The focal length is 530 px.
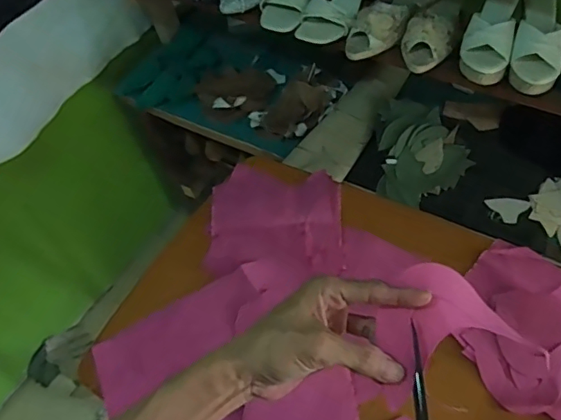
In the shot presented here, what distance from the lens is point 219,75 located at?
129.3 centimetres

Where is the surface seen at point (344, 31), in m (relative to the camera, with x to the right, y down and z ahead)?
(0.116, -0.326, 0.930)

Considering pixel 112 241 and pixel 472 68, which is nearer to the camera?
pixel 472 68

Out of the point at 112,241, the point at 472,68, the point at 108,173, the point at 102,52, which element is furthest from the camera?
the point at 112,241

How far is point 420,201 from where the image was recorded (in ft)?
3.294

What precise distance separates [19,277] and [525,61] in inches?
51.09

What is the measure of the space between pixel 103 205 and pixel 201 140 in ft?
1.155

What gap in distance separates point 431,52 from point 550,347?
50.1cm

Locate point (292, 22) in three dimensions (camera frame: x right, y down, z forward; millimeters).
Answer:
(23, -356, 978)

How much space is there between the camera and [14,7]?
1110 millimetres

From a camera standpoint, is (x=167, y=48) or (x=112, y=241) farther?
(x=112, y=241)

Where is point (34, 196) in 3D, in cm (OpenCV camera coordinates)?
(-57.7, -4.0, 136.0)

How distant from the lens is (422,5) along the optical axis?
0.949 m

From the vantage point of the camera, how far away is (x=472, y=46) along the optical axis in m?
0.829

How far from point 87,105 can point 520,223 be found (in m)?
1.023

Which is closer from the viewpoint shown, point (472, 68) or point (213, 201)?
point (472, 68)

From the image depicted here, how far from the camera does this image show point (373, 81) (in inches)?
43.77

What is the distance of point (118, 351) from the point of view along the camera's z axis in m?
0.831

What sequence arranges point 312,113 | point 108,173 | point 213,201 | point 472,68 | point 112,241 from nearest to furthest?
point 472,68 → point 213,201 → point 312,113 → point 108,173 → point 112,241

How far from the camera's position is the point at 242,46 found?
52.12 inches

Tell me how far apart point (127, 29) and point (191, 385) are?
1152 millimetres

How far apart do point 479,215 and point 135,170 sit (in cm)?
97.4

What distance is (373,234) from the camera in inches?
35.26
